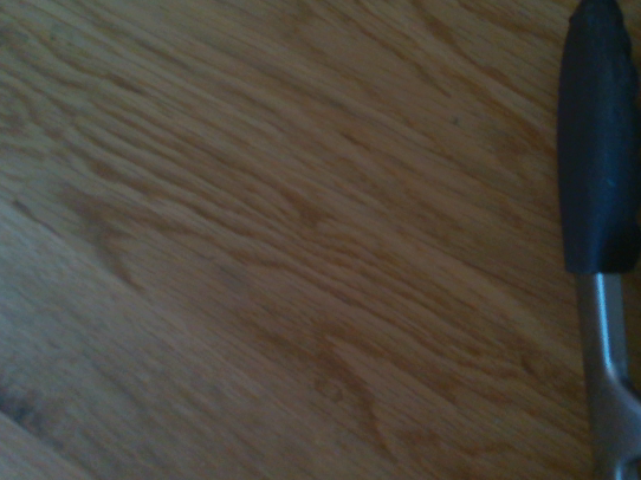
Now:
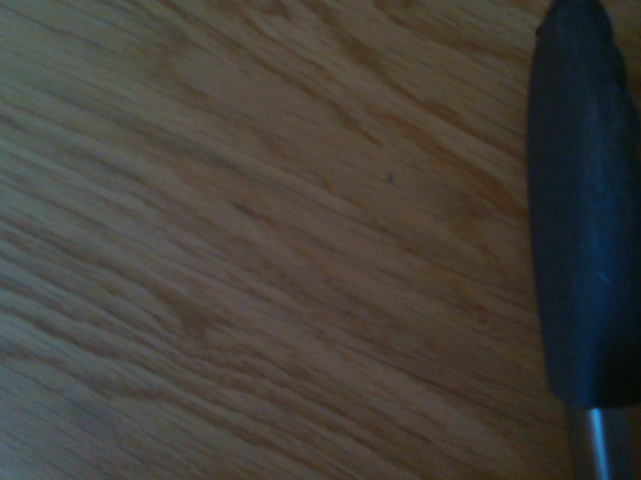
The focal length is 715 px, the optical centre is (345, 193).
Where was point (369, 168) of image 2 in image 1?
[441, 112]
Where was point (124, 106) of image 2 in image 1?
[264, 58]
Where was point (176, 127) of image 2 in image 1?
[301, 75]
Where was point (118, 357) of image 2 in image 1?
[253, 237]
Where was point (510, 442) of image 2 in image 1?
[533, 311]
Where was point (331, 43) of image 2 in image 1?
[418, 20]
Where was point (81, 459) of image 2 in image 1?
[223, 308]
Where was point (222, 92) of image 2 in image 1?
[336, 52]
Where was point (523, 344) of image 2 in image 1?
[546, 243]
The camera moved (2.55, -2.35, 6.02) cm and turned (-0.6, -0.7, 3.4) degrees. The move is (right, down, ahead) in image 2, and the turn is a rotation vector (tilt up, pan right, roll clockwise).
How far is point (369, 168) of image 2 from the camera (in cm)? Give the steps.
In image 1: (441, 112)
Lens distortion: small
Without the rotation = (441, 112) rotated by (0.6, 0.7, -3.4) degrees = (445, 98)
Disparity in x = 445 − 369 = 76 px
Pixels from centre = 445 − 345 = 100 px
Depth = (focal length × move right − pixels from centre × move ahead) / disparity = (715 × 2.55 − 100 × 6.02) / 76 = (1823.25 − 602) / 76 = 1221.25 / 76 = 16.1 cm
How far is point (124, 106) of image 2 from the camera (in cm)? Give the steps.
In image 1: (264, 58)
Lens distortion: small
Without the rotation = (264, 58) rotated by (0.6, 0.7, -3.4) degrees = (265, 55)
Disparity in x = 265 − 124 = 141 px
Pixels from centre = 265 − 345 = -80 px
Depth = (focal length × move right − pixels from centre × move ahead) / disparity = (715 × 2.55 − (-80) × 6.02) / 141 = (1823.25 − (-481.6)) / 141 = 2304.85 / 141 = 16.3 cm
